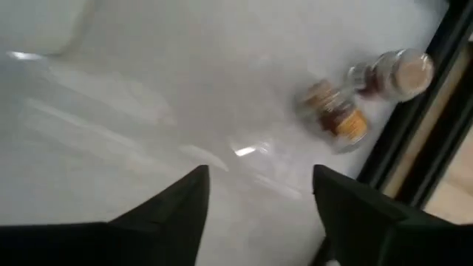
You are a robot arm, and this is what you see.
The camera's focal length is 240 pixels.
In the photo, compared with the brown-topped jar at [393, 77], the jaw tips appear lower.
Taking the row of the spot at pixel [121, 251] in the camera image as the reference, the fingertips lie above it.
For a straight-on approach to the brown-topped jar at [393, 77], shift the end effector 4.6 inches right and 1.2 inches up.
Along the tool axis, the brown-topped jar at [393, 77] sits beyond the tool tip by 4.1 inches.
